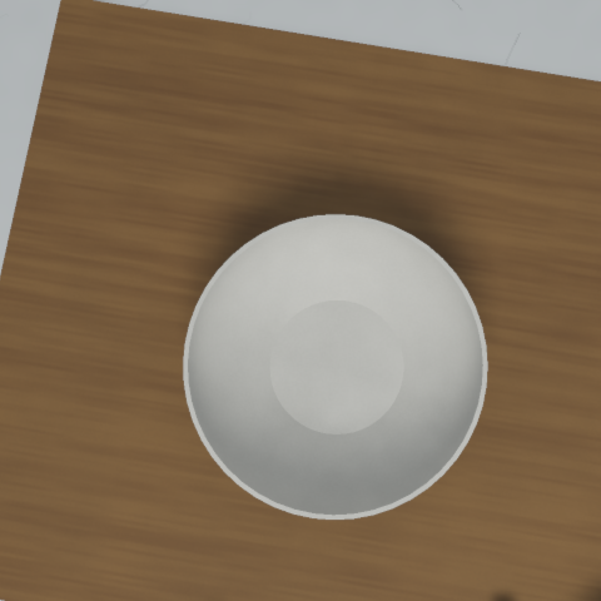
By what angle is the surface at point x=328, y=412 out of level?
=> 0°
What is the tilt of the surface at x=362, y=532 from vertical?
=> 90°
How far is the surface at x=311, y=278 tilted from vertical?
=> 53°
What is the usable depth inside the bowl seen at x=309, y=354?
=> 0.03m
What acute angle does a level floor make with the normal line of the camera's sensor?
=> 83°
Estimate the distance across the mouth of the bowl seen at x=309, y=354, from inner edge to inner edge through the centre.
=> 0.10m
